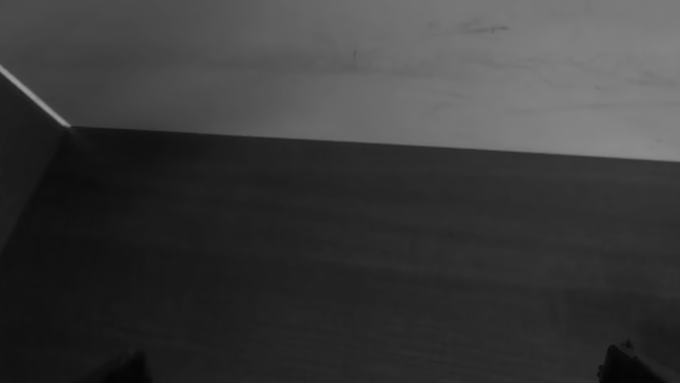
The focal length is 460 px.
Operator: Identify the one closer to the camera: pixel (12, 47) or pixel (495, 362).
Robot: pixel (495, 362)
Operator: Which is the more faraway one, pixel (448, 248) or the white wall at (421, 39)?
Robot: pixel (448, 248)
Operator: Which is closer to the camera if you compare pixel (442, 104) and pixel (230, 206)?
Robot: pixel (442, 104)
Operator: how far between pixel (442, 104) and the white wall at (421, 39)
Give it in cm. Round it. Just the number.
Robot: 9
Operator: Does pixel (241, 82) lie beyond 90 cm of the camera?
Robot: no
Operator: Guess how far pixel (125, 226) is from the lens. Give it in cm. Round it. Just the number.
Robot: 56
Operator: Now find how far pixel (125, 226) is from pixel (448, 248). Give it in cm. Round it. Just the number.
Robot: 37
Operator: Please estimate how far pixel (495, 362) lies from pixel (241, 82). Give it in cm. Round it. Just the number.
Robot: 37
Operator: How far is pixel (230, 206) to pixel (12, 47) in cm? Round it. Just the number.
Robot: 28
